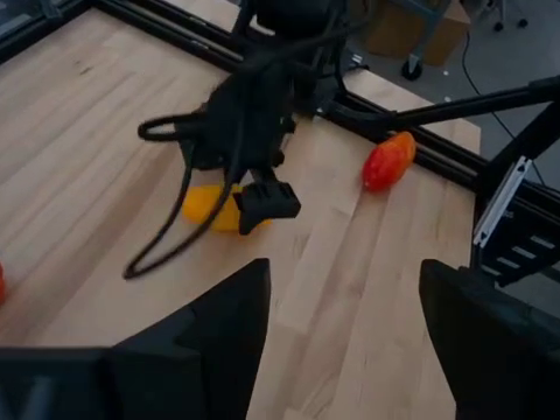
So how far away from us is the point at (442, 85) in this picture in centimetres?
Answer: 232.1 centimetres
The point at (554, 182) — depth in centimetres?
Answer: 210.5 centimetres
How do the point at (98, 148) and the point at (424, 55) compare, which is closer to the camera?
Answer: the point at (98, 148)
